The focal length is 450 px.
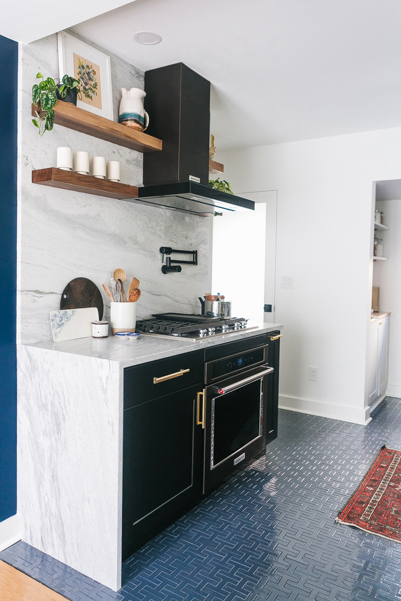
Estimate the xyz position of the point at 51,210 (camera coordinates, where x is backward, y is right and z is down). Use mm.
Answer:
(-2156, -713, -430)

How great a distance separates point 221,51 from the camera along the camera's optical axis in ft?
8.00

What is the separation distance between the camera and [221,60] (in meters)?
2.55

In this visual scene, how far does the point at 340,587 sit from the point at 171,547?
73 cm

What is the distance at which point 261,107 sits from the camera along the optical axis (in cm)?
326

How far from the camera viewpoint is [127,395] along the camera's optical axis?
175 centimetres

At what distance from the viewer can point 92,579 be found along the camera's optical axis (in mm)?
1817

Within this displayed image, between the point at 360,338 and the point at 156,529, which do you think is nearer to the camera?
the point at 156,529

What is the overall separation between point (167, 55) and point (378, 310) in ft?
11.2

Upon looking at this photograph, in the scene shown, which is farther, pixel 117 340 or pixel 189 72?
pixel 189 72

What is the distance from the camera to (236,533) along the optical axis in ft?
7.09

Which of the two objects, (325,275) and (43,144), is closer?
(43,144)

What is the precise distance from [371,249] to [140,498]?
2.90 m

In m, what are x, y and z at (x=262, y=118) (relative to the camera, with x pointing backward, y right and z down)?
(-3.50, 0.49, -1.41)

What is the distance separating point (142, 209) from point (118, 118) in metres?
0.53

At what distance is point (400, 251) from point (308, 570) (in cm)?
357

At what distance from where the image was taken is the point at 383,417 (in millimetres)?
4004

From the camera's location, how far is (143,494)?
6.21 ft

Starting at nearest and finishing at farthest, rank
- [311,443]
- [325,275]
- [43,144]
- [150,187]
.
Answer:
[43,144], [150,187], [311,443], [325,275]

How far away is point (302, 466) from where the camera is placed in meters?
2.94

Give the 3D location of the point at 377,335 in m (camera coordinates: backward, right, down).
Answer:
(-4.20, 1.65, 0.33)

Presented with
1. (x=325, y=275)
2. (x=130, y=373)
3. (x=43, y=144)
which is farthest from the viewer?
(x=325, y=275)

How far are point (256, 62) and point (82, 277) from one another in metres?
1.56
